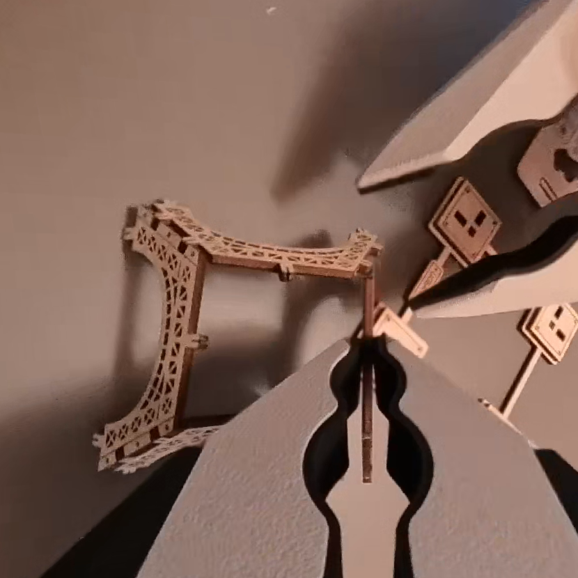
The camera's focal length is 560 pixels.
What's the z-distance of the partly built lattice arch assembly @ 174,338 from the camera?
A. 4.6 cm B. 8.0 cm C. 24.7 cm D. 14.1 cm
D
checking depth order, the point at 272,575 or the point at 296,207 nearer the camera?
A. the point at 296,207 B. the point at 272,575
B
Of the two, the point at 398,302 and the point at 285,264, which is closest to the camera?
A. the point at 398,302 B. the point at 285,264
B
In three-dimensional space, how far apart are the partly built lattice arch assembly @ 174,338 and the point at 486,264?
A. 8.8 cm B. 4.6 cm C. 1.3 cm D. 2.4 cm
A
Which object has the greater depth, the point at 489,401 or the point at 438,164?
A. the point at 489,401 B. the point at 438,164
A
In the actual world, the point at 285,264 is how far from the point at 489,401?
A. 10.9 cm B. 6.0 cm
A
